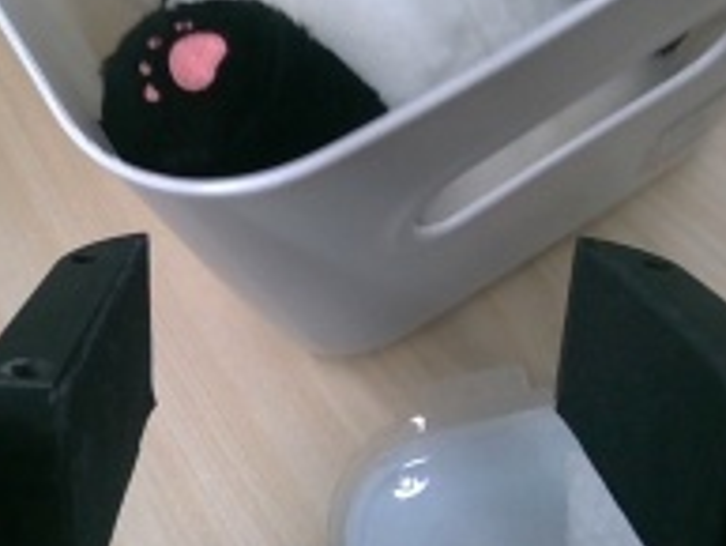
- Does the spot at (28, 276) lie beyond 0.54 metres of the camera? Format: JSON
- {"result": false}
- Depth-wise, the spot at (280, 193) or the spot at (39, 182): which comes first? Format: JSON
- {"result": "spot at (280, 193)"}
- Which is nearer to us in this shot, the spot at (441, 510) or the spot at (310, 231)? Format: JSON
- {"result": "spot at (310, 231)"}
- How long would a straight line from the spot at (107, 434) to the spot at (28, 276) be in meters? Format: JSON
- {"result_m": 0.234}
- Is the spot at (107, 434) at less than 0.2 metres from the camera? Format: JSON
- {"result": true}
